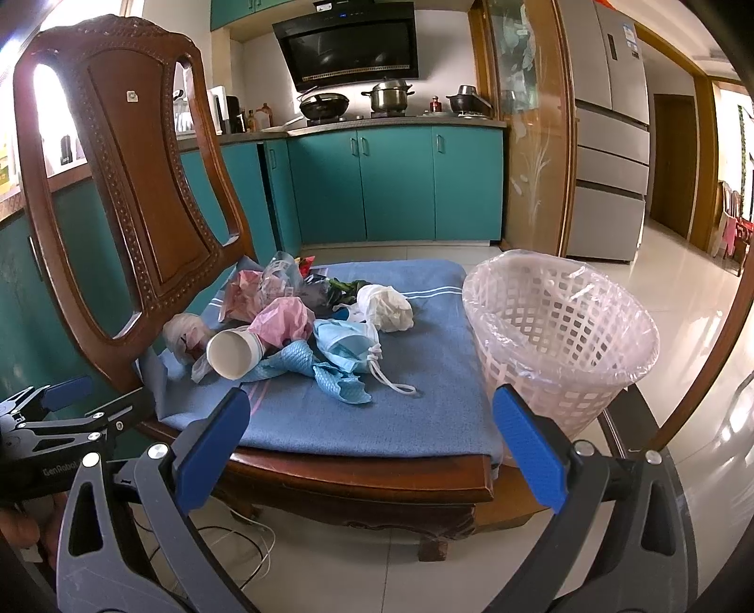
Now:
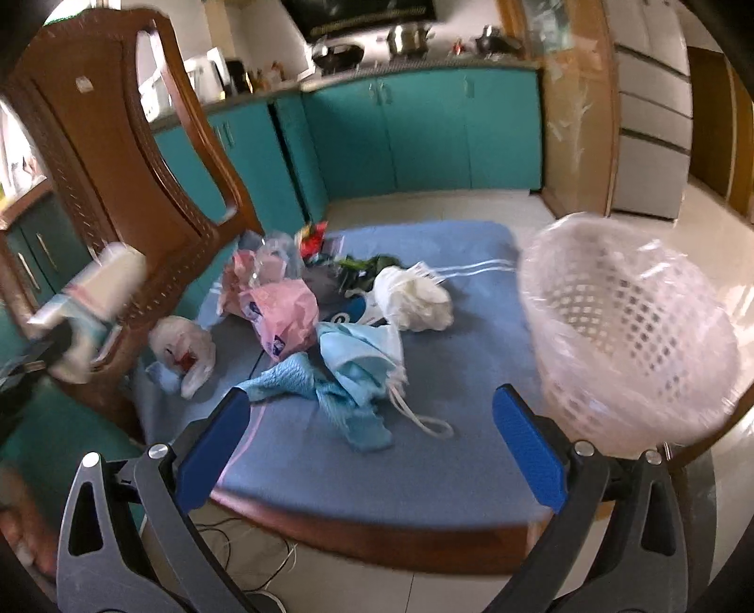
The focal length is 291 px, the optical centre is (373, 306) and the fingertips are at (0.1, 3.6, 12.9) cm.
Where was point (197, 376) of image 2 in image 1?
[205, 364]
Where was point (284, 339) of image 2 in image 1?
[286, 333]
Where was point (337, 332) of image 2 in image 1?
[330, 324]
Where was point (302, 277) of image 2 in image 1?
[299, 291]
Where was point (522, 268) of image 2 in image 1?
[465, 285]
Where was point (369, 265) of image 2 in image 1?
[350, 287]
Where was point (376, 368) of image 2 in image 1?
[359, 350]
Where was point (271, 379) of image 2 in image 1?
[277, 360]
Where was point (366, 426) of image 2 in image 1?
[353, 388]
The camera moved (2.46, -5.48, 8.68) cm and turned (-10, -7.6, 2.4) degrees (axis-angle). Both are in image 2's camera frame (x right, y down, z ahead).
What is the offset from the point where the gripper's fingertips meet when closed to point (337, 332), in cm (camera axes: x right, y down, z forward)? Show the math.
Same point in image 1: (330, 324)
Lens distortion: small
Without the rotation = (330, 324) rotated by (10, 7.6, -2.4) degrees = (369, 274)
Shift in y = 274 − 332 = -58 px
Pixels from centre = 274 − 306 = -32 px
Depth = (focal length × move down − pixels from centre × move ahead) ÷ shift = (291 × (-5.48) − (-32) × 8.68) ÷ (-58) = (-1594.68 − (-277.76)) ÷ (-58) = -1316.92 ÷ (-58) = 22.7 cm
Right of the camera = (x − centre x) × depth ÷ focal length = (337 − 373) × 22.7 ÷ 291 = -2.8 cm
Down from the camera = (y − centre y) × depth ÷ focal length = (332 − 306) × 22.7 ÷ 291 = 2.0 cm
From the fingertips = (right, down, depth) − fingertips = (-2.8, 2.0, 22.7) − (0.1, 3.6, 12.9) = (-2.9, -1.6, 9.8) cm
Between the fingers? no
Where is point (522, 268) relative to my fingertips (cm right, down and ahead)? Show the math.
Same point in image 1: (465, 285)
Lens distortion: too large to triangulate
Depth by eye ≈ 23.1 cm
Right of the camera ≈ 13.2 cm
Down from the camera ≈ -3.4 cm
From the fingertips = (right, down, depth) − fingertips = (13.2, -3.4, 23.1) − (0.1, 3.6, 12.9) = (13.1, -7.0, 10.2) cm
Between the fingers? no
